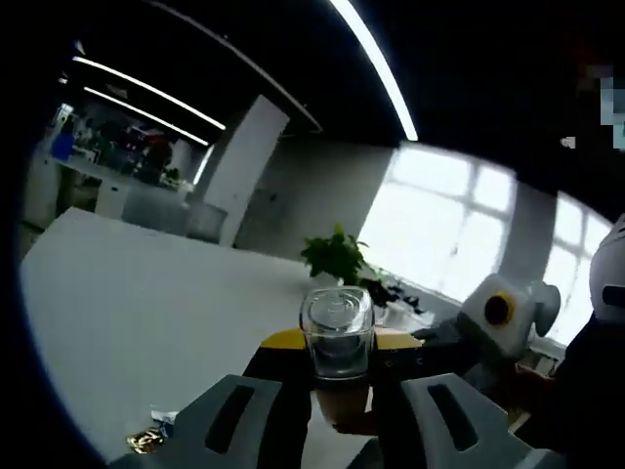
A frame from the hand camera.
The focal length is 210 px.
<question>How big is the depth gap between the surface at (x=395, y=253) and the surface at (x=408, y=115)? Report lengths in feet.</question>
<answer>1.8 ft</answer>
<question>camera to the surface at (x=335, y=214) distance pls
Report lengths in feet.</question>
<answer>8.8 ft</answer>
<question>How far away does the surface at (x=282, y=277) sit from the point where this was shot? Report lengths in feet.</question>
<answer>3.6 ft</answer>
